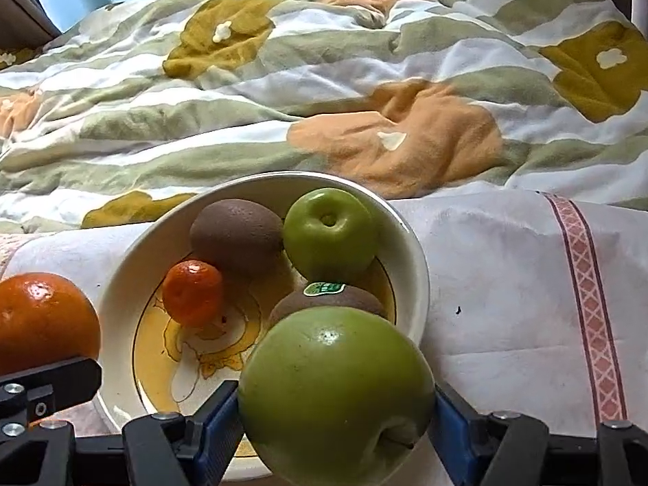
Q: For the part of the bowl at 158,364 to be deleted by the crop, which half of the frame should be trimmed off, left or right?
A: Left
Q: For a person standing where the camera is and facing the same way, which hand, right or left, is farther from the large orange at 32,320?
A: Right
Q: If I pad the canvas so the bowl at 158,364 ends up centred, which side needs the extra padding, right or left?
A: Left
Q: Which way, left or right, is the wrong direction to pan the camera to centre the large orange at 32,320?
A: Right
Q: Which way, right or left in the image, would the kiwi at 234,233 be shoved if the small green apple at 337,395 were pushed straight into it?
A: Left
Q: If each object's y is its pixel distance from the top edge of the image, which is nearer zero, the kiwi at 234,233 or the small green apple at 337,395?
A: The kiwi
